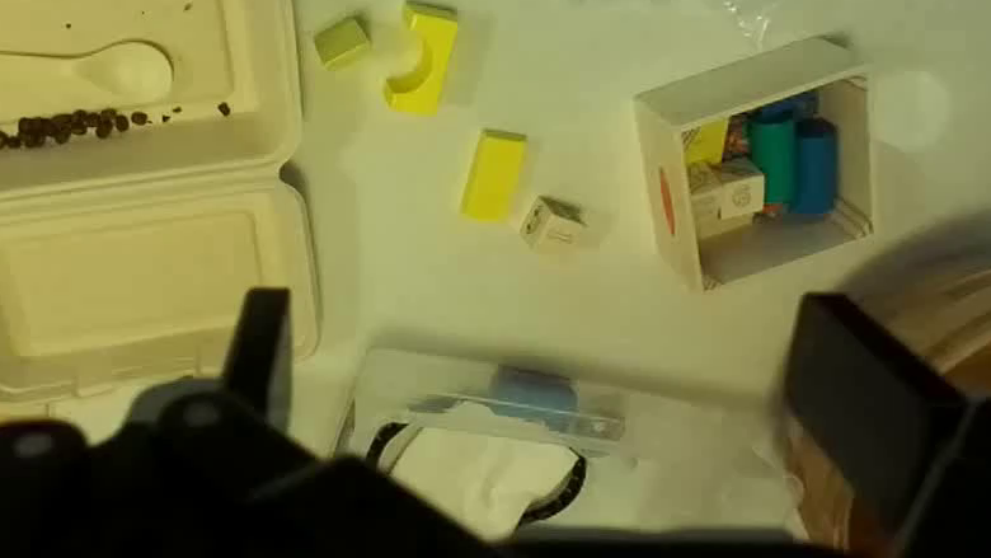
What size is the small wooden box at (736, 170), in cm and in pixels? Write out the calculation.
Physical span ~ 15.0 cm
Edge pixels: (649, 199), (868, 128)
Span in the image = sqrt((868 - 649)**2 + (199 - 128)**2) = 230 px
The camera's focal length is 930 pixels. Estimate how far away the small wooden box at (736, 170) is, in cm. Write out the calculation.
Depth = focal length * physical span / span in the image = 930 * 15.0 / 230 = 60.7 cm
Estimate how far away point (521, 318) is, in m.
0.70
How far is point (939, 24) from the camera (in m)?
0.64
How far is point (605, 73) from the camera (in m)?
0.62
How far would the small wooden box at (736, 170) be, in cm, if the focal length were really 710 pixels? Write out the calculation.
Depth = focal length * physical span / span in the image = 710 * 15.0 / 230 = 46.3 cm
